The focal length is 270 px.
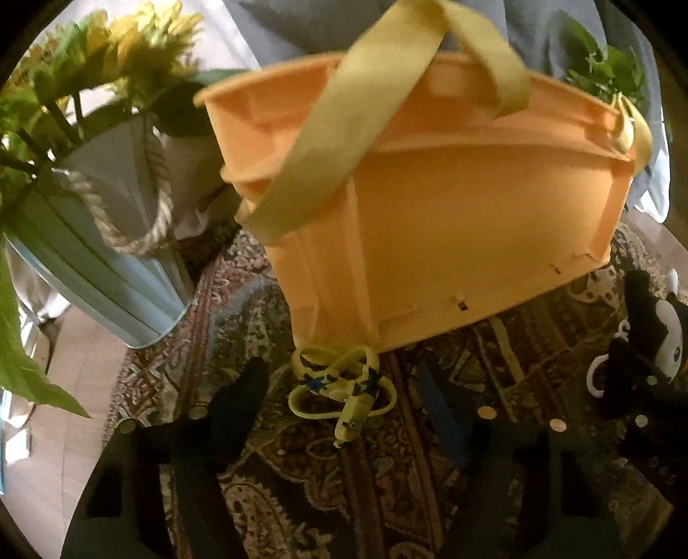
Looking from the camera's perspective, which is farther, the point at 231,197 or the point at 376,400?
the point at 231,197

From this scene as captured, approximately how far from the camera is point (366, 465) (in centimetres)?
10.7

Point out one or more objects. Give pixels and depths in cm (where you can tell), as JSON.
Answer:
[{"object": "small yellow minion toy", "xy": [351, 402], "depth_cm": 10.4}, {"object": "orange plastic basket", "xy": [452, 214], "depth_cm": 10.1}, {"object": "patterned rug", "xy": [241, 310], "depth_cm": 19.3}, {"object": "pale blue metal bucket", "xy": [112, 240]}]

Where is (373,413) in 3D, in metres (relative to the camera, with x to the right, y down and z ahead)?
(0.016, 0.060, 0.121)

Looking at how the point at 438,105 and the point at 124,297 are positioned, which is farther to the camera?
the point at 124,297

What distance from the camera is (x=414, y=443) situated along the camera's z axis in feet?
0.365

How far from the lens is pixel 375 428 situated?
0.395 ft

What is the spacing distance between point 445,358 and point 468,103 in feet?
0.419

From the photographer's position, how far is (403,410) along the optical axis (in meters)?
0.124

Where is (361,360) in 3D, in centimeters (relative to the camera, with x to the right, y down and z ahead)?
(1.0, 3.2, 12.2)

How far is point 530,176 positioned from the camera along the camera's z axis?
0.090 m

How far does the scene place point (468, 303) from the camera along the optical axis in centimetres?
14.7

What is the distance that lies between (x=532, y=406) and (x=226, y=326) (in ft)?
0.683

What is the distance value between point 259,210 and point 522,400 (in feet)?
0.513

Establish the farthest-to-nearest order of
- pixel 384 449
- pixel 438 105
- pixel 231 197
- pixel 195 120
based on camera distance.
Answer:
pixel 231 197, pixel 195 120, pixel 384 449, pixel 438 105

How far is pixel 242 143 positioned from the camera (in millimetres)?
61

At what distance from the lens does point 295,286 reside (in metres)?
0.139

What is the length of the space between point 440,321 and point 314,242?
0.089 meters
